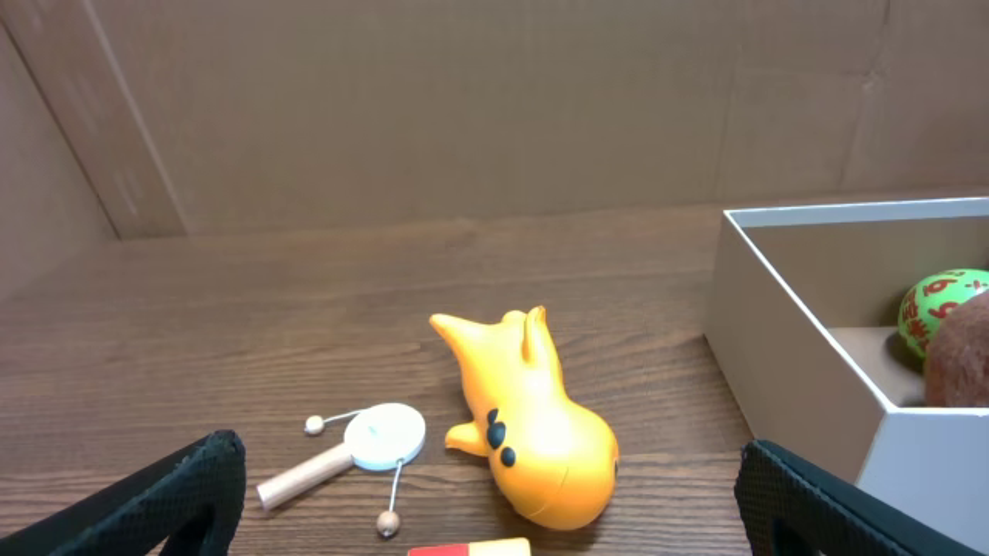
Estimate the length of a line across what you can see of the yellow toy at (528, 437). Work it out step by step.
True size ~ 13.7 cm
Edge pixels: (463, 320), (578, 527)
Size in pixels = sqrt((578 - 463)**2 + (527 - 320)**2) = 237 px
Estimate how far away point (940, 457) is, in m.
0.186
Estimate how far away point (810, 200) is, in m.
0.583
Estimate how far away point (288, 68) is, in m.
0.529
